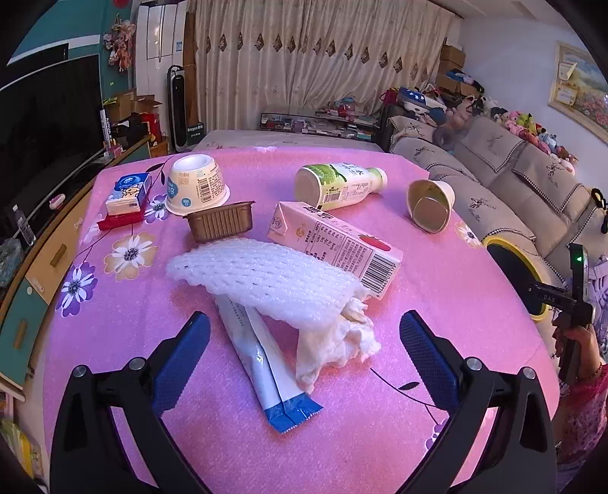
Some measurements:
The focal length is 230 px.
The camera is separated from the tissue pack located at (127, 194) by 0.23 m.
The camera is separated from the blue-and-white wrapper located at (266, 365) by 0.14 m.
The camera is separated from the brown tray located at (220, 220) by 0.19 m.
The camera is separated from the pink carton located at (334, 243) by 0.19 m.
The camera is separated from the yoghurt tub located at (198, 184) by 0.25 m.
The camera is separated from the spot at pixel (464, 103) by 1.56 m.
